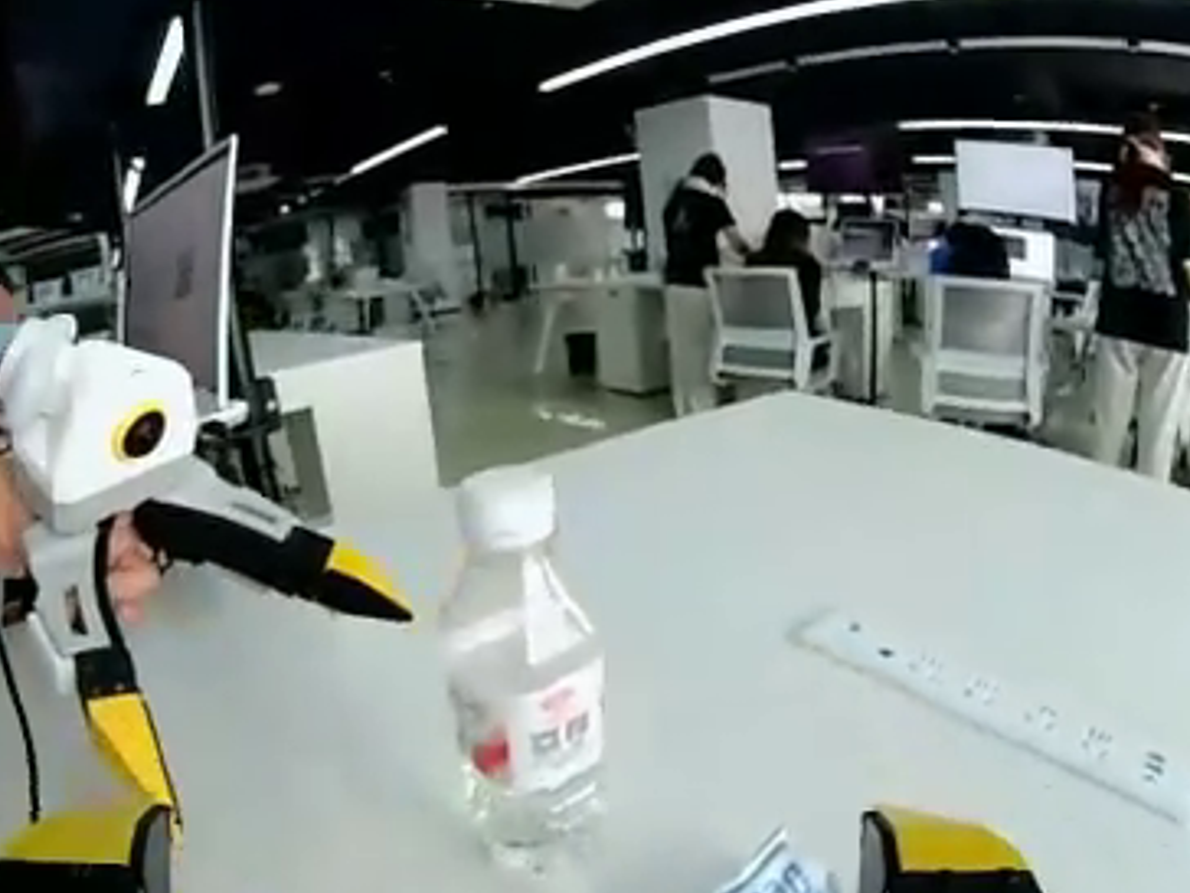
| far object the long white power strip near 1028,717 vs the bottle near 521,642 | The long white power strip. |
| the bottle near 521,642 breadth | 54mm. |
